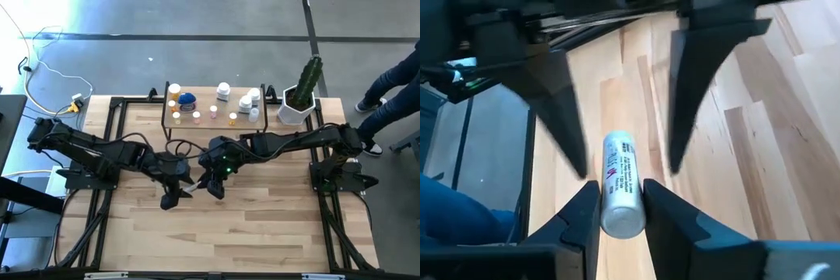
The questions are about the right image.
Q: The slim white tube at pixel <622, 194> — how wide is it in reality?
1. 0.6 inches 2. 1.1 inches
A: 1
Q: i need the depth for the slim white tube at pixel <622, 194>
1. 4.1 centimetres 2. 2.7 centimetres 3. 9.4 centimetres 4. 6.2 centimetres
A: 3
